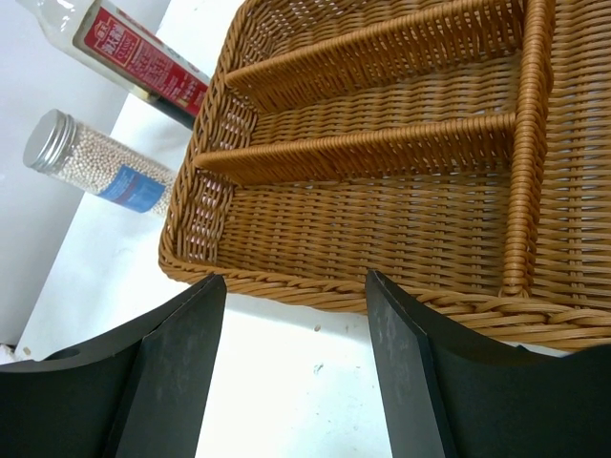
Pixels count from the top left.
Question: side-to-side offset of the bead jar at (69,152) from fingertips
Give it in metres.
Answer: Left: 0.201 metres.

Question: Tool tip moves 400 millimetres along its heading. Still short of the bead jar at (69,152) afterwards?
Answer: No.

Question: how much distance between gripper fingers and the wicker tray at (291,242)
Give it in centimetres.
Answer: 15.3 centimetres.

